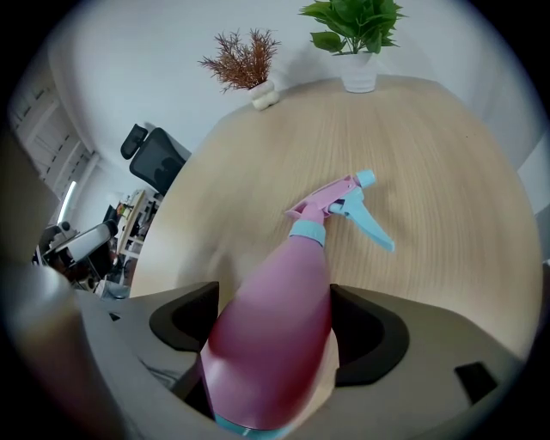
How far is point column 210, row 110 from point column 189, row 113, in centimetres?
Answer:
About 24.9 centimeters.
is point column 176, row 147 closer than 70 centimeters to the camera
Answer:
No.
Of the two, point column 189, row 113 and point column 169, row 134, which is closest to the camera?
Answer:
Point column 189, row 113.
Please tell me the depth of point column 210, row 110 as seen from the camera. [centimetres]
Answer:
About 101.1 centimeters.
